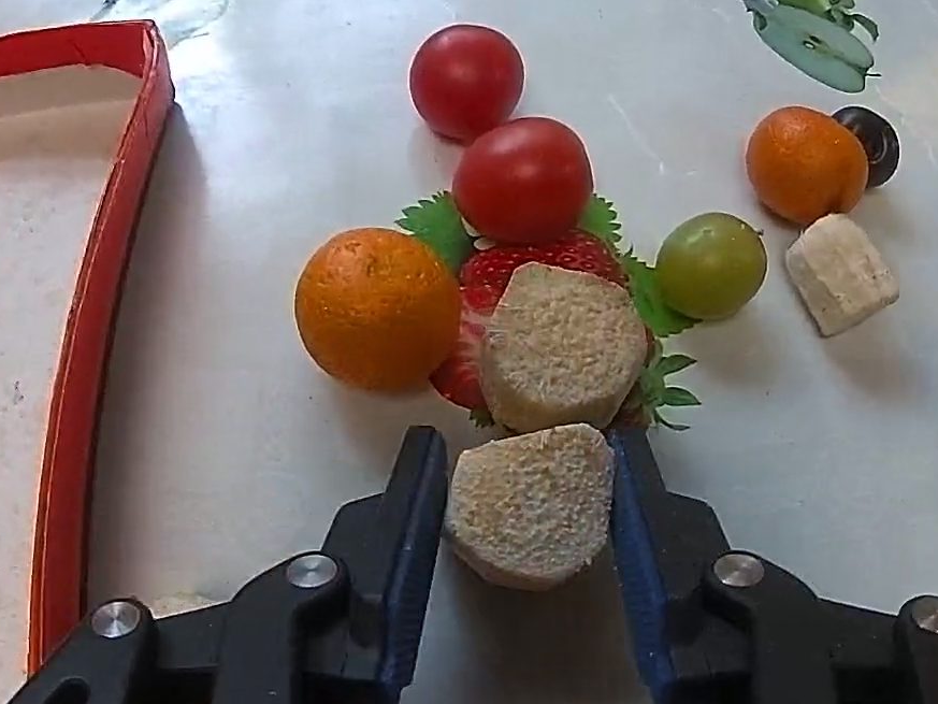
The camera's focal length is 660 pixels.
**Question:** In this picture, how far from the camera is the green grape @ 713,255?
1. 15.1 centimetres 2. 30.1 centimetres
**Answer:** 1.

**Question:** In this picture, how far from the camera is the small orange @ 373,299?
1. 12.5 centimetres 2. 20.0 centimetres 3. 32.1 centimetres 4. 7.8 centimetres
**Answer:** 1.

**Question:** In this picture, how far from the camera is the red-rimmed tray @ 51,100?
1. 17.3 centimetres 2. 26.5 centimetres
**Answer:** 1.

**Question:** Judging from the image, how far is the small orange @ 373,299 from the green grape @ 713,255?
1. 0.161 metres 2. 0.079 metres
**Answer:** 2.

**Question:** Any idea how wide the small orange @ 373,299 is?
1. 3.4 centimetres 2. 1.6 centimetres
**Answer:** 1.

